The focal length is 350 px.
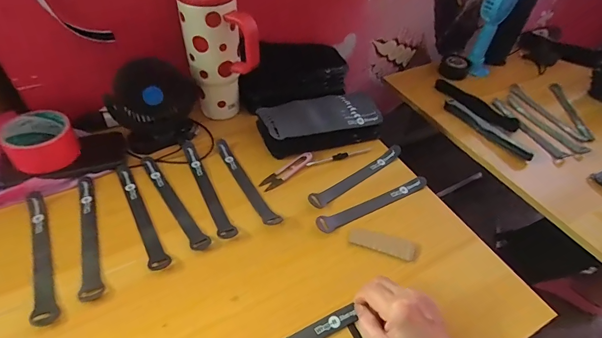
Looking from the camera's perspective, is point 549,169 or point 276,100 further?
point 276,100

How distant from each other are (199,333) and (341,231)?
0.214 m

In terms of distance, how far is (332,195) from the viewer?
0.530 meters

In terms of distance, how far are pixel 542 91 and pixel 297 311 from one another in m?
0.805

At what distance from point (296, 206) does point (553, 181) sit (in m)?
0.523

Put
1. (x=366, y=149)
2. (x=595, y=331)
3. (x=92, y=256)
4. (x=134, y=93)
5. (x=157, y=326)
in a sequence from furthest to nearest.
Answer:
(x=595, y=331), (x=366, y=149), (x=134, y=93), (x=92, y=256), (x=157, y=326)

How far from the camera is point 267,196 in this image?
51.8 cm

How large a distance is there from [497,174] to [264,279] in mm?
486

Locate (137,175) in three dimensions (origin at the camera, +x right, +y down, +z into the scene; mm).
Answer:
(-248, 9, 533)

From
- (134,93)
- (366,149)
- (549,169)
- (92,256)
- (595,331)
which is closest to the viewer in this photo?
(92,256)

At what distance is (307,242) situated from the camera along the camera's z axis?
46.7 centimetres

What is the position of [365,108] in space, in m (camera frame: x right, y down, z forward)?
(0.113, -0.104, 0.608)

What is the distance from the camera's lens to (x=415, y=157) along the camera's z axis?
1292mm

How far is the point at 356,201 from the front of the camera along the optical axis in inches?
20.29

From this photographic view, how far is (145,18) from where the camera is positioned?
0.526m

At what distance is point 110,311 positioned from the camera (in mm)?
394

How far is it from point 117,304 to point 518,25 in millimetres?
923

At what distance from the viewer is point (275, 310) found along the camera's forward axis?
409mm

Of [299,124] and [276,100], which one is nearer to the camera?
[299,124]

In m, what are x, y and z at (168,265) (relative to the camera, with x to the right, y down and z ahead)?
(-0.164, 0.119, 0.435)

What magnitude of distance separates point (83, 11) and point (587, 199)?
35.89 inches

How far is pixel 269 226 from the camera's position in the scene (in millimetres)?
479

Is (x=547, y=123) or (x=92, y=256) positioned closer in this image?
(x=92, y=256)
